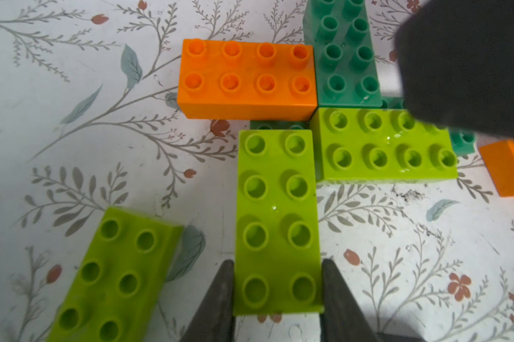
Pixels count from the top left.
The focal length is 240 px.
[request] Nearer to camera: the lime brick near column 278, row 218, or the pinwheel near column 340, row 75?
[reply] The lime brick
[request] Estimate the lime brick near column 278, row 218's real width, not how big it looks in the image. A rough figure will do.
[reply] 3 centimeters
